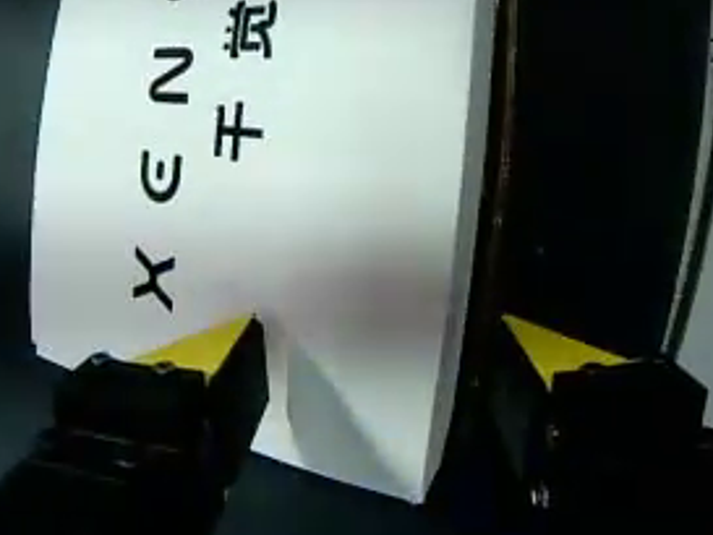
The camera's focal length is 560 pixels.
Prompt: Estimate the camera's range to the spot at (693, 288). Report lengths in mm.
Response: 768 mm

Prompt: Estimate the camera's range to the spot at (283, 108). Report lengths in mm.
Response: 109 mm

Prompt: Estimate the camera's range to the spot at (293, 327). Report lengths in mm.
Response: 116 mm

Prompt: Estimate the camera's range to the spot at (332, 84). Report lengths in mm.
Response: 104 mm

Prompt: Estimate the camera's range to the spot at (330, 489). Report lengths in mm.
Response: 195 mm

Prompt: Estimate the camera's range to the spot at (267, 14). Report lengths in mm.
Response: 108 mm

